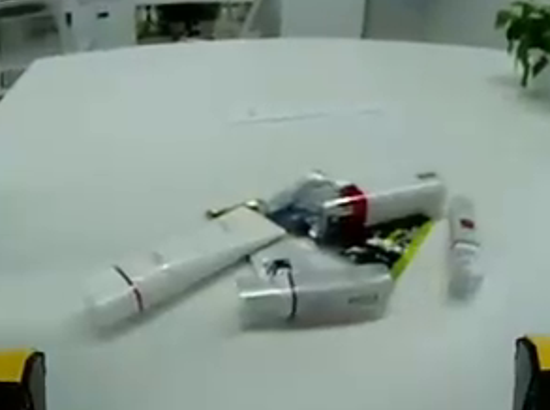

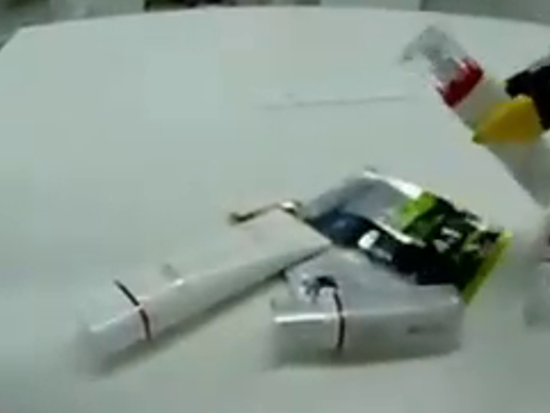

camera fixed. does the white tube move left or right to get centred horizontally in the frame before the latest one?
right

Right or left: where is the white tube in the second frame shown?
left

